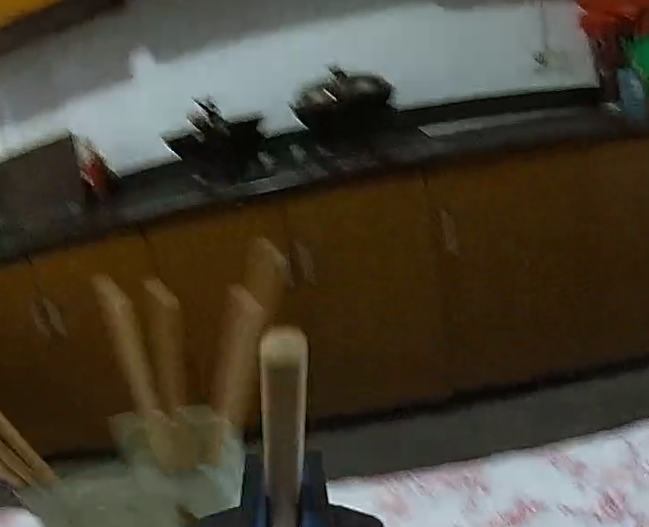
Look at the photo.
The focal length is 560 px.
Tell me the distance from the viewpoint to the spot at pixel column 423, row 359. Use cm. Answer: Around 151 centimetres.
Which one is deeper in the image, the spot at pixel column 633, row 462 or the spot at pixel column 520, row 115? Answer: The spot at pixel column 520, row 115.
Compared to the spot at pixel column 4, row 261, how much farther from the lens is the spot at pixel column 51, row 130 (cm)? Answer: Around 45 centimetres.
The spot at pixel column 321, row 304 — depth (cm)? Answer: Around 147 centimetres.
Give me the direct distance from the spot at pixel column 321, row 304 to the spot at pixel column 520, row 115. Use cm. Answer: Around 102 centimetres.
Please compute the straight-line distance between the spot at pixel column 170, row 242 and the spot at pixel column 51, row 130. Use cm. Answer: Around 90 centimetres.
